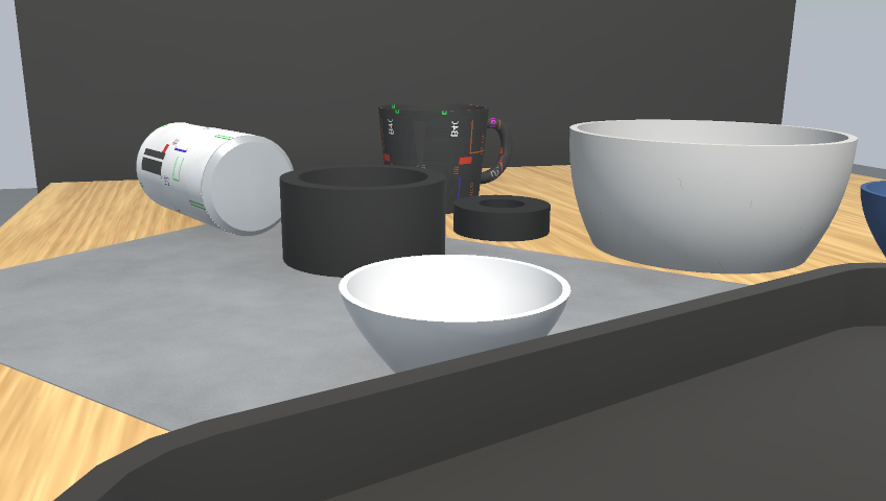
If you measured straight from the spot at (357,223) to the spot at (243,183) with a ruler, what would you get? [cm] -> 12.1 cm
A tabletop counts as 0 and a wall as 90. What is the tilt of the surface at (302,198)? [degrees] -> 90°
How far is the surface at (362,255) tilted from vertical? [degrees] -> 0°
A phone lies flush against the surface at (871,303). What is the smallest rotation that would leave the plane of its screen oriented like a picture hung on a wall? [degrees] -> 0°
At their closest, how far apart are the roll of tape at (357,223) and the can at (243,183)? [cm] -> 3.5 cm
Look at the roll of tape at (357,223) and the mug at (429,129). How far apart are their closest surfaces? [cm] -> 7.9 cm
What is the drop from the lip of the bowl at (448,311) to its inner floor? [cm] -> 3.6 cm
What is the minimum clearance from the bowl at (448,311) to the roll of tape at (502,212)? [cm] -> 18.9 cm
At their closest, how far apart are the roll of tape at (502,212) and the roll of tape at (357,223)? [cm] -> 3.3 cm
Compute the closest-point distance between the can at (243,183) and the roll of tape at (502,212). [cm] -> 10.8 cm
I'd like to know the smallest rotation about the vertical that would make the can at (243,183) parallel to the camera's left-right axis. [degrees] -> 49°
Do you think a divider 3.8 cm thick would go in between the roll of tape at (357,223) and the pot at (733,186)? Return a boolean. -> true
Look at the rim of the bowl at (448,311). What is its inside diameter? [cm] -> 7.6 cm
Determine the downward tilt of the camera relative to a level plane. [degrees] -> 14°
